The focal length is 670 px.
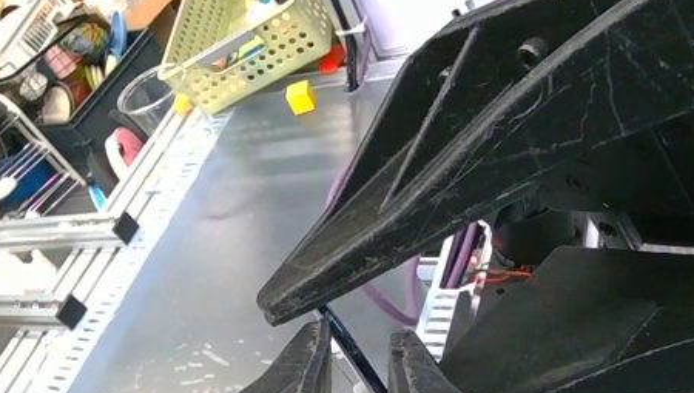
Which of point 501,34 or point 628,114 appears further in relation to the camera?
point 501,34

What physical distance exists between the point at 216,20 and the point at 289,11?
9.06 inches

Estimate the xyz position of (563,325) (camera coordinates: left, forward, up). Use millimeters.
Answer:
(-52, 155, -31)

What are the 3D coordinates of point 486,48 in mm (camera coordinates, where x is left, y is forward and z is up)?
(-31, 152, 33)

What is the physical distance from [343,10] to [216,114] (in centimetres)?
22.2

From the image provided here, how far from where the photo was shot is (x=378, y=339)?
0.518 meters

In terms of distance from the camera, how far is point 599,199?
0.169m

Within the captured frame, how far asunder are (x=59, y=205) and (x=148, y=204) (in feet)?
6.415

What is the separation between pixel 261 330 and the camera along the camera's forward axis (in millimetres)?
582

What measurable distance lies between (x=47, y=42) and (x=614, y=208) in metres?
2.920

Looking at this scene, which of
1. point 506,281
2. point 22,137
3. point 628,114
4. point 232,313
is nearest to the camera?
point 628,114

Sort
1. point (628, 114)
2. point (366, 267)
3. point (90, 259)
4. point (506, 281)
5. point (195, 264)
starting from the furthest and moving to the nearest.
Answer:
point (90, 259) → point (195, 264) → point (506, 281) → point (366, 267) → point (628, 114)

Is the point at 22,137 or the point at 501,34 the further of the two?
the point at 22,137

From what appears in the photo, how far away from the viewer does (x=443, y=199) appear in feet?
0.419

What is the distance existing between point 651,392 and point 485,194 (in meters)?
0.059

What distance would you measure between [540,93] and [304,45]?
2.349 ft

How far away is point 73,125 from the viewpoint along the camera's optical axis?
265.3cm

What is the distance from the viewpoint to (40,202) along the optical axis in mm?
2570

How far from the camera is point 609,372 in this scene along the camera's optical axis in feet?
0.449

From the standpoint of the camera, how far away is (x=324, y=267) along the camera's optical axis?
14.0 centimetres

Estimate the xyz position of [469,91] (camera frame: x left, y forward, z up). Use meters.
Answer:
(-0.027, 0.151, 0.023)

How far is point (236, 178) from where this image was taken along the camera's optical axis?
0.769 meters
